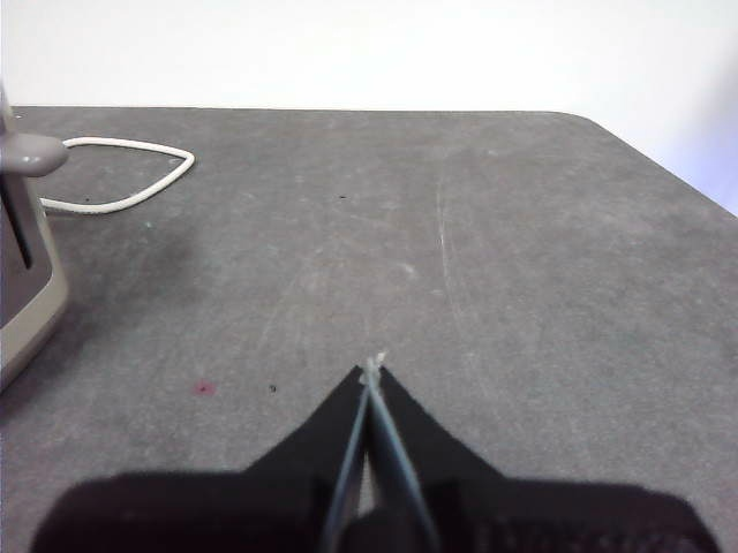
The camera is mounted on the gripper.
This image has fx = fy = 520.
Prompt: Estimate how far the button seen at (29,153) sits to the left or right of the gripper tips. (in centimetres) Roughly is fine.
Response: left 15

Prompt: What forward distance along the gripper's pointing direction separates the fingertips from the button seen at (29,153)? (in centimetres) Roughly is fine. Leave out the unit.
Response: 12

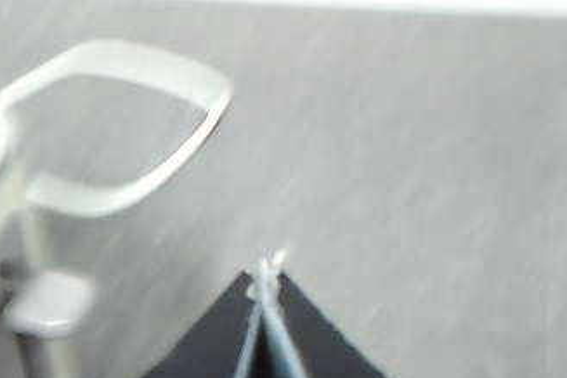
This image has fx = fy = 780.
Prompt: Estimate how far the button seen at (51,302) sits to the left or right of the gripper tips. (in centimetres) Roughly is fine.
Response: left 8

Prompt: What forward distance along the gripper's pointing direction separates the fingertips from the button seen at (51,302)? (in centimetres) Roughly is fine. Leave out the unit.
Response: 14

